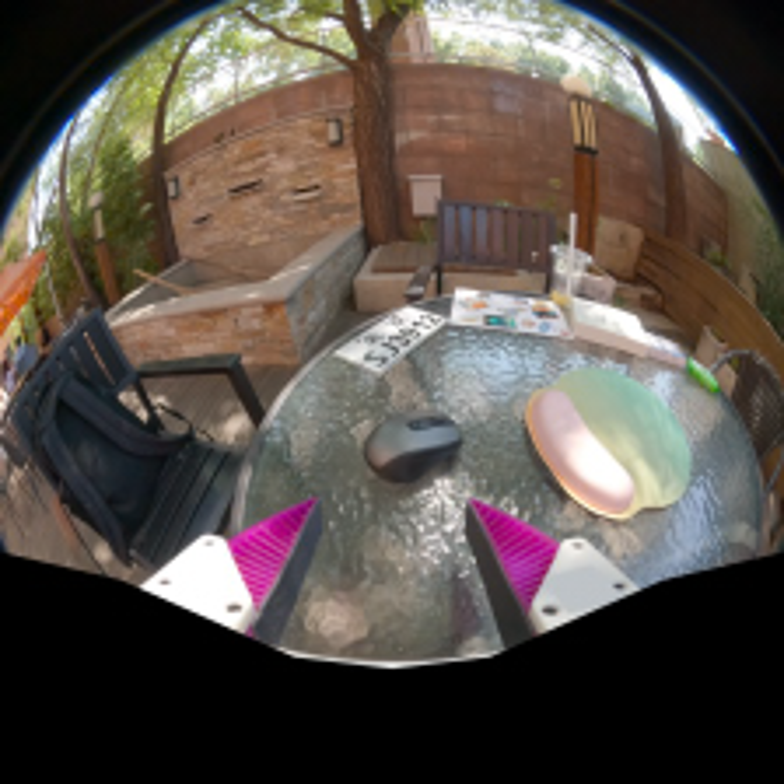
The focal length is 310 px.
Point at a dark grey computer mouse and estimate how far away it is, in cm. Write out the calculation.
Pixel: (414, 446)
Edges: (365, 448), (456, 448)
Apparent size = 456 - 365 = 91 px
True size ≈ 8.1 cm
Depth = focal length * true size / apparent size = 310 * 8.1 / 91 = 27.6 cm
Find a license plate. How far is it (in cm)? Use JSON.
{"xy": [386, 337], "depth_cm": 44.8}
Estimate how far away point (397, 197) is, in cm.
275.1
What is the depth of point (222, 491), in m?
0.580
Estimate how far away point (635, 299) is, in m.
2.272
